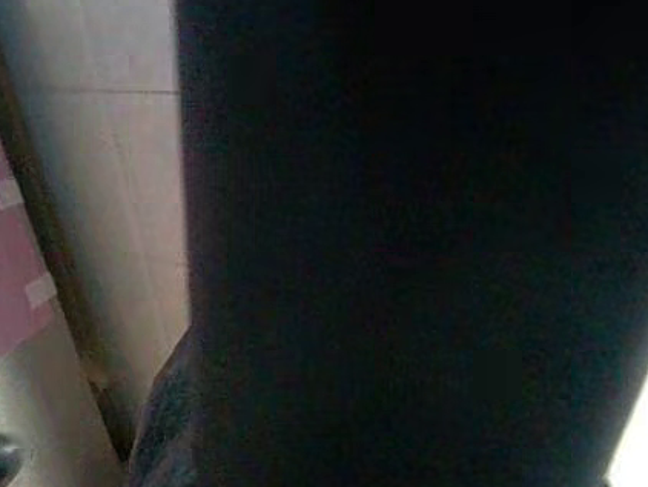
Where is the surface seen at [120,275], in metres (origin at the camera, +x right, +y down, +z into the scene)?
(-0.304, 0.047, 0.915)

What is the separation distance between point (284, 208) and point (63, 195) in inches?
35.80

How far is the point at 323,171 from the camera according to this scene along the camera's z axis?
0.063 metres

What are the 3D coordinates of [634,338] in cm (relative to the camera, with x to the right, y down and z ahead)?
(3.2, 1.0, 6.8)

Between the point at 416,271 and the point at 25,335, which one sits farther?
the point at 25,335

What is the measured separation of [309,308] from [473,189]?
2.1 cm

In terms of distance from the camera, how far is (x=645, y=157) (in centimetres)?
6.2

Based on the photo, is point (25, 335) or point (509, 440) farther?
point (25, 335)

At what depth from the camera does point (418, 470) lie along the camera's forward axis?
0.074 metres

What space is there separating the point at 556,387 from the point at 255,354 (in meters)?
0.033

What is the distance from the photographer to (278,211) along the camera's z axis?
0.064 meters

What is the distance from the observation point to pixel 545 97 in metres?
0.061

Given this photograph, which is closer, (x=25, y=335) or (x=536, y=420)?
(x=536, y=420)

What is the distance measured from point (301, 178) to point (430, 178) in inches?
0.51

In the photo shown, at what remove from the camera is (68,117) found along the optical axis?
2.643ft

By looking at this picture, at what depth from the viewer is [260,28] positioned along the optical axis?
60mm

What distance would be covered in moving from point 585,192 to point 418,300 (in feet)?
0.064

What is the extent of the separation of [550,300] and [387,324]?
0.017 meters

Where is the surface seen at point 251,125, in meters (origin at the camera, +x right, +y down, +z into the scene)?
(-0.007, -0.012, 0.062)

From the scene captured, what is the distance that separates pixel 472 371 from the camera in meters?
0.070

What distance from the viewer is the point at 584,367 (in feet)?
0.229
